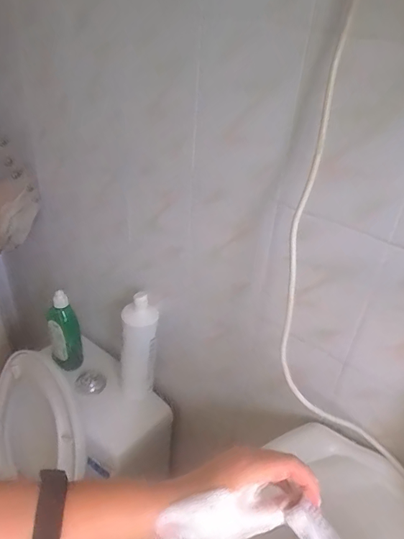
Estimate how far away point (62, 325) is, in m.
0.878
